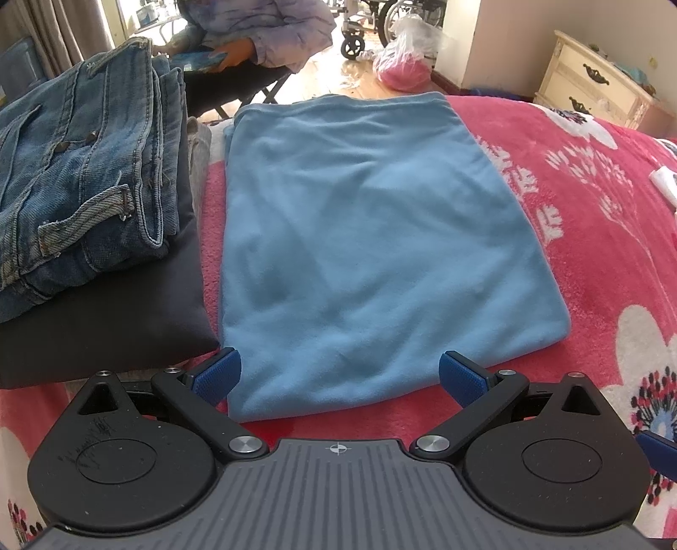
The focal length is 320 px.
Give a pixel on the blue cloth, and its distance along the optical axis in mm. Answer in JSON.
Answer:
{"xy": [372, 237], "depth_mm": 224}

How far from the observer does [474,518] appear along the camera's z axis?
3.9cm

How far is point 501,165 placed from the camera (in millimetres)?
288

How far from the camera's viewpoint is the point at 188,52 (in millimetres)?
680

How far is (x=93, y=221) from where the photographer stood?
100 millimetres

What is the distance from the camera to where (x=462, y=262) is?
216mm

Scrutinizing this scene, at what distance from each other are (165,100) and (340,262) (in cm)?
16.4

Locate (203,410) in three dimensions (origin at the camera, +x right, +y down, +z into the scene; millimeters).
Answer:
(-37, 36, 73)

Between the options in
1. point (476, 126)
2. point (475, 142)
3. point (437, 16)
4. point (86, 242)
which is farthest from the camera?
point (437, 16)

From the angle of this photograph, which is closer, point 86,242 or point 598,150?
point 86,242

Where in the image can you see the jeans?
[81, 157]

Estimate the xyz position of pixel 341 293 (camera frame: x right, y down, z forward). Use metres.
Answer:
(0.000, 0.012, 0.204)

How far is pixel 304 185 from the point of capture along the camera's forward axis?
243 millimetres

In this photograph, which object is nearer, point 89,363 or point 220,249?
point 89,363

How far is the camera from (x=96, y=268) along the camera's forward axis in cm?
11.0

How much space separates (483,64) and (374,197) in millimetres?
1488

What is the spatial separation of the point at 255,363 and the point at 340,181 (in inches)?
6.02

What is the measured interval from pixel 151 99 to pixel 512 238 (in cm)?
27.4

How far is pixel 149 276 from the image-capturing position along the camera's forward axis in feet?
0.452
